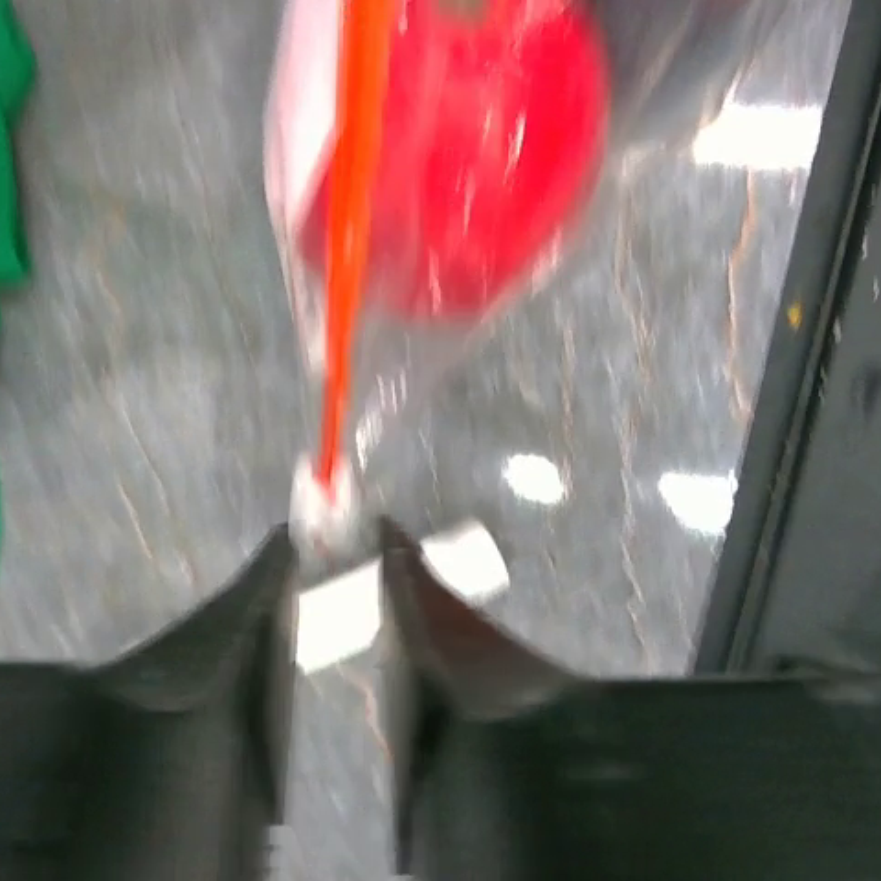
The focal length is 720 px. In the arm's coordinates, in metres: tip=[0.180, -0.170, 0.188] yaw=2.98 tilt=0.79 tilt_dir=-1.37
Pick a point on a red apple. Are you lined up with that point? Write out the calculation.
Red apple: pixel (529, 142)
Spot straight below the gripper: (483, 427)
Error right in the image ~ 0.035 m
Error up in the image ~ 0.079 m
Image right, in the arm's axes = (cos(yaw), sin(yaw)) = (cos(2.98), sin(2.98)) = (-0.987, 0.161)
Image up, in the arm's axes = (-sin(yaw), cos(yaw)) = (-0.161, -0.987)
Move = error right * image right + error up * image up = 0.035 * (-0.987, 0.161) + 0.079 * (-0.161, -0.987) = (-0.047, -0.072) m
New position = tip + move = (0.180, -0.170) + (-0.047, -0.072) = (0.133, -0.242) m
Length of the move = sqrt((-0.047)**2 + (-0.072)**2) = 0.086 m
Lined up (within 0.02 m)? 0.086 >= 0.02, so no
